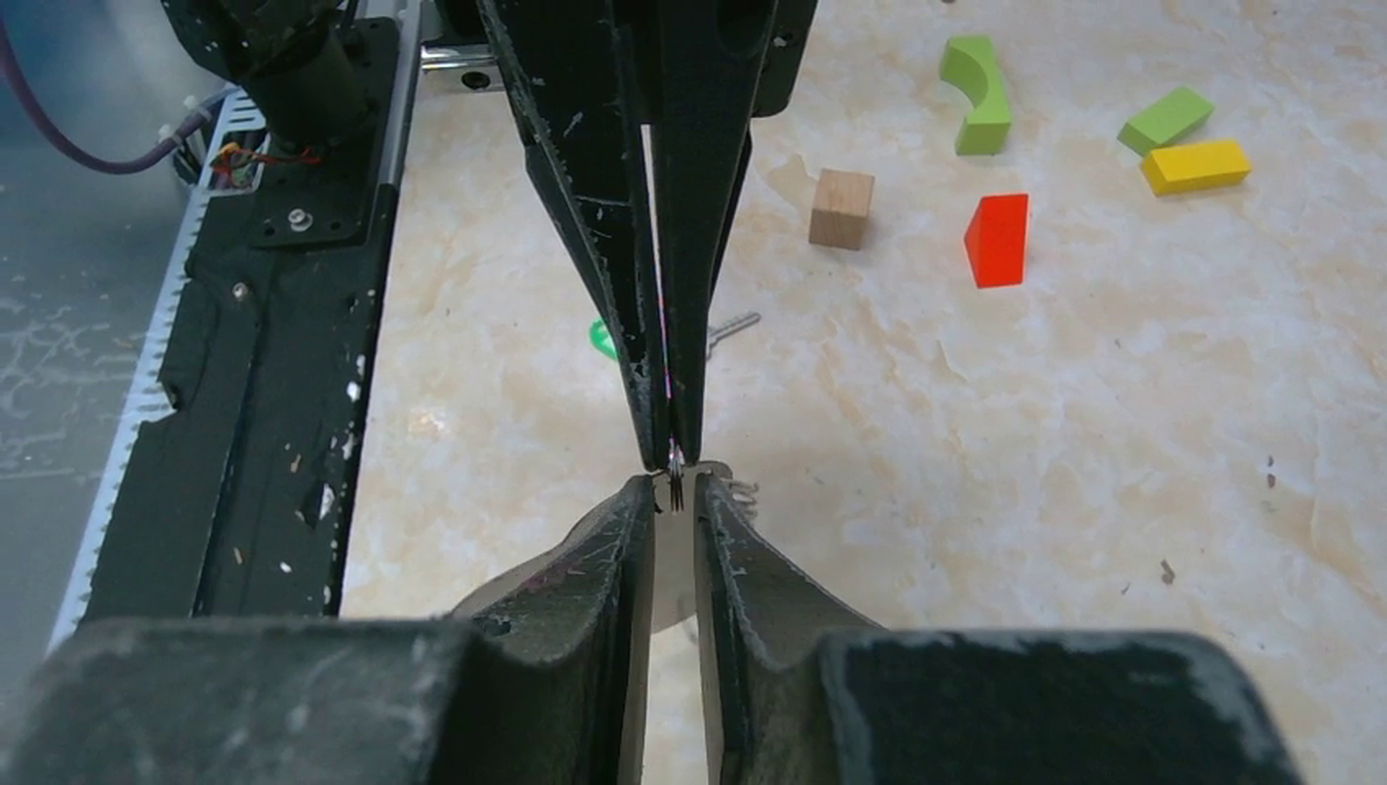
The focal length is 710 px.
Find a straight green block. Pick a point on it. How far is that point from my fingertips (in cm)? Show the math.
Where the fingertips would meet: at (675, 495), depth ≈ 14.9 cm
Straight green block: at (1168, 121), depth ≈ 41.6 cm
Ahead = object depth - fingertip depth = 41.6 - 14.9 = 26.7 cm
Right of the fingertips ≈ 28.6 cm
Down from the fingertips ≈ -18.4 cm
Distance = √(ahead² + right² + down²) = √(26.7² + 28.6² + (-18.4)²) = 43.2 cm
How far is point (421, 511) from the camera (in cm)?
34.9
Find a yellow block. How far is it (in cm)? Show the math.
Location: (1191, 167)
Opposite edges: (1144, 174), (1246, 159)
Apparent size = √((1246 - 1144)² + (174 - 159)²) = 103 px
Real size ≈ 5.5 cm
Depth = focal length · real size / apparent size = 710 · 5.5 / 103 = 37.9 cm
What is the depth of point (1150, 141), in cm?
41.2
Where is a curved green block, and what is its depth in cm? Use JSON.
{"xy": [970, 69], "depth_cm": 43.6}
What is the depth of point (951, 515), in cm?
33.4
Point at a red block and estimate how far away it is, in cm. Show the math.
Location: (995, 241)
Opposite edges: (996, 195), (996, 285)
Apparent size = 285 - 195 = 90 px
Real size ≈ 4.8 cm
Depth = focal length · real size / apparent size = 710 · 4.8 / 90 = 37.9 cm
